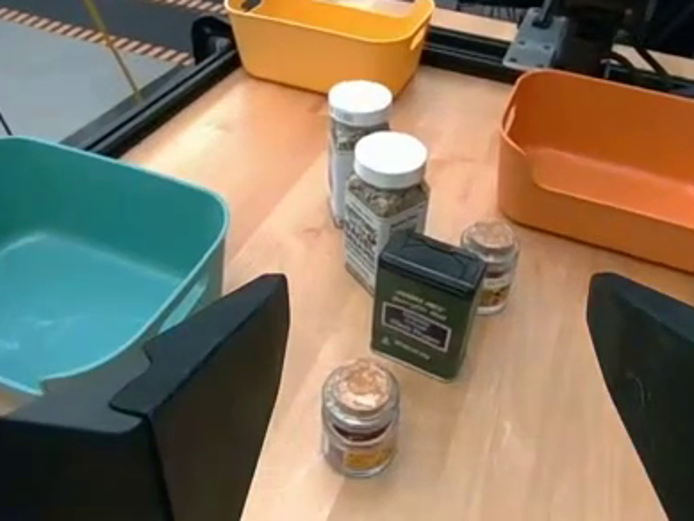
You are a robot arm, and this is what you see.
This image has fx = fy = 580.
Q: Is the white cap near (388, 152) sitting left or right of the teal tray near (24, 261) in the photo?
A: right
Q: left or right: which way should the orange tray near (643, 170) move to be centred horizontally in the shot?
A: left
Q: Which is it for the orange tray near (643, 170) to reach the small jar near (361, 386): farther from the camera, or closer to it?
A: closer
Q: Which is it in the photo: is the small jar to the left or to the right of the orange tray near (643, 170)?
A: left
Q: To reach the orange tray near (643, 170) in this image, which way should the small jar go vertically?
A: up
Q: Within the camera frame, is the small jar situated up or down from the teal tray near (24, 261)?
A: down
